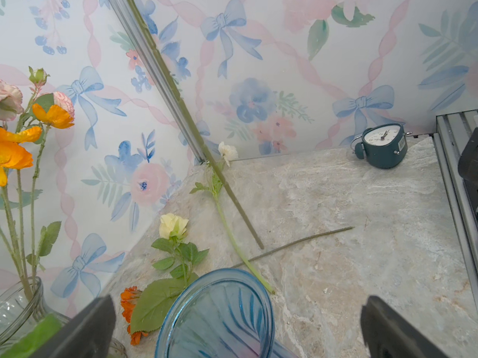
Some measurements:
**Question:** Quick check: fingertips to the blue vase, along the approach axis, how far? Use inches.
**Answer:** I'd say 3.3in.

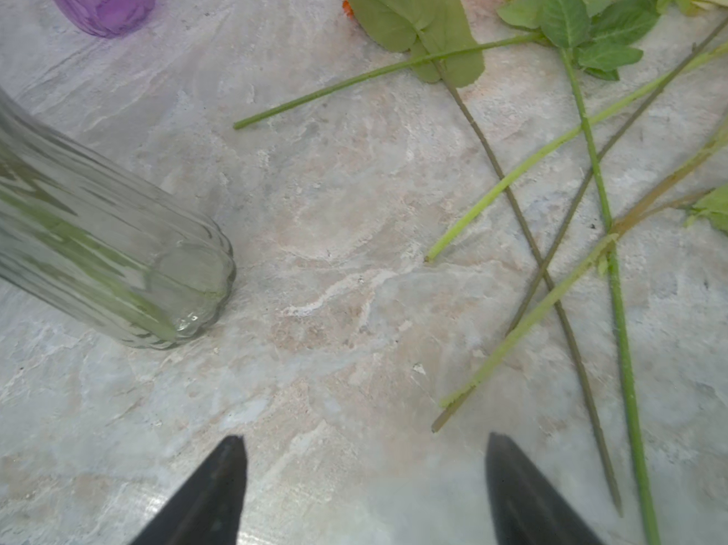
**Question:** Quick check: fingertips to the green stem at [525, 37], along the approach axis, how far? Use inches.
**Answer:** I'd say 13.9in.

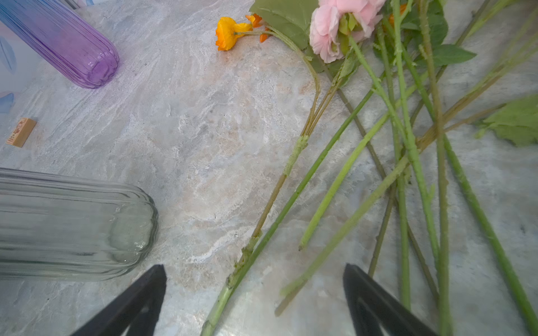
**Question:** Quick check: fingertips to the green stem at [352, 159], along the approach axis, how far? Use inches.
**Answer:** I'd say 4.7in.

